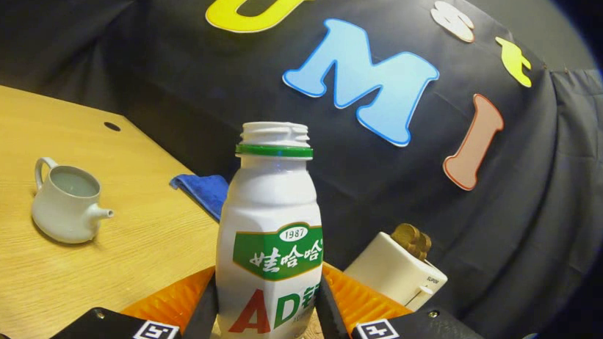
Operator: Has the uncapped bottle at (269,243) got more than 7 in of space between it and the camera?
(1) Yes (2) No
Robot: (2) No
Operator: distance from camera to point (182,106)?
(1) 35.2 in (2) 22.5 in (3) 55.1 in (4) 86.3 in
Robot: (2) 22.5 in
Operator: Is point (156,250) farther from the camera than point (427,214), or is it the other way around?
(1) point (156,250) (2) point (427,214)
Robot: (2) point (427,214)
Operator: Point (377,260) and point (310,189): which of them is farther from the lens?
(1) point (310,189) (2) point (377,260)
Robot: (2) point (377,260)
